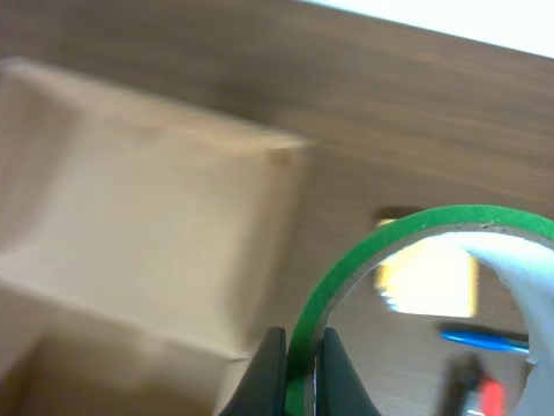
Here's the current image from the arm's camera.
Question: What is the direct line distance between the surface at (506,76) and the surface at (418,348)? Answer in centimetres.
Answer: 27.4

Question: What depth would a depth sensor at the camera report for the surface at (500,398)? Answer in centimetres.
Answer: 30.0

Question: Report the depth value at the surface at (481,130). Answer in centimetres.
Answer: 34.6

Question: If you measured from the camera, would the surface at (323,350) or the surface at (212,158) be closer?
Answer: surface at (323,350)

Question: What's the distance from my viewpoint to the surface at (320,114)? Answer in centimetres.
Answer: 36.2

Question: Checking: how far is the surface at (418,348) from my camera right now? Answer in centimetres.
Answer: 32.3

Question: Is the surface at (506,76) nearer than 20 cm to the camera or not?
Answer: no

